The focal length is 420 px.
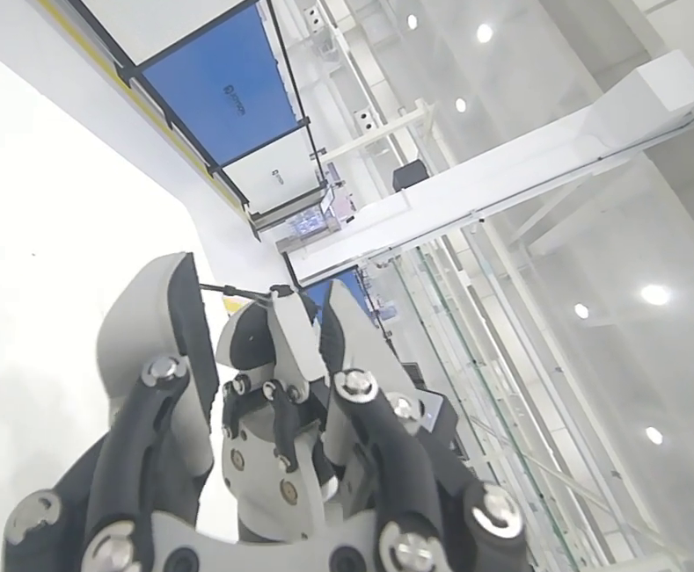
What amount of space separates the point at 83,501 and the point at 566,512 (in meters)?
7.650

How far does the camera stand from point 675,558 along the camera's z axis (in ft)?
18.572

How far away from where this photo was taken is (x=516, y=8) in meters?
5.662

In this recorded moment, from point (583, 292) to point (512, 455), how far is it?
261.1 cm

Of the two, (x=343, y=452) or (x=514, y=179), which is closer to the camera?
(x=343, y=452)

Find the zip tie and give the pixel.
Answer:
(237, 292)

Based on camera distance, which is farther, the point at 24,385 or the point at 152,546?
the point at 24,385

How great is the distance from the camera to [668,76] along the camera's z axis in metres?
4.802

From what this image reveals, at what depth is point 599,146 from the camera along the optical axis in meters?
5.412

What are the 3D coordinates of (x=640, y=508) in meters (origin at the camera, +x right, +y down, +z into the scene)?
(3.784, 2.881, 6.031)

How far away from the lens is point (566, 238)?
258.56 inches

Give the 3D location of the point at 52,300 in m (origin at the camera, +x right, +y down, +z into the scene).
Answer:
(-0.261, 0.014, 0.326)

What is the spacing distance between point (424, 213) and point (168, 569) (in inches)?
254.10

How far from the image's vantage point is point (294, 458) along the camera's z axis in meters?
0.177

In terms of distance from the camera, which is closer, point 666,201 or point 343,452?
point 343,452

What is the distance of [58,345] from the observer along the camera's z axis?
1.033 feet

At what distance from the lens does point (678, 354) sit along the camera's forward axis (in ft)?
18.361

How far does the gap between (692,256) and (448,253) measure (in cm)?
291.0
